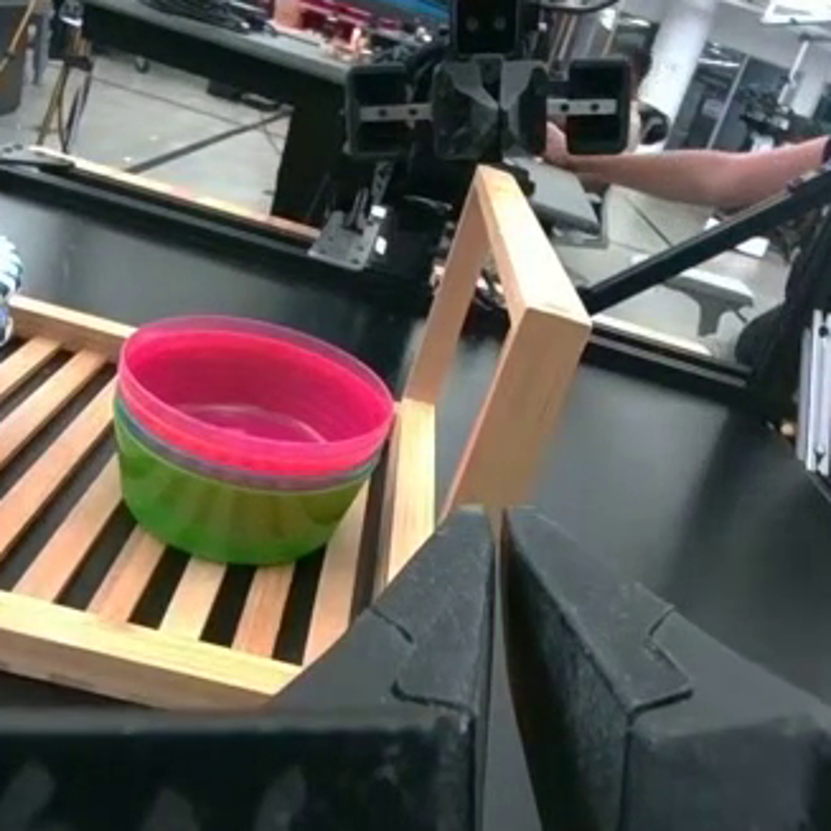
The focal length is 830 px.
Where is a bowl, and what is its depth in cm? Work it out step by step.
Pixel: (229, 524)
Endpoints: (120, 479), (333, 530)
Apparent span = sqrt((333 - 120)**2 + (530 - 479)**2) = 219 px
Real span ~ 8.8 cm
Depth = focal length * real span / apparent span = 830 * 8.8 / 219 = 33.4 cm
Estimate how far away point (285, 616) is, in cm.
33.1
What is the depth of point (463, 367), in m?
0.648
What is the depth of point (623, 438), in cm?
61.8
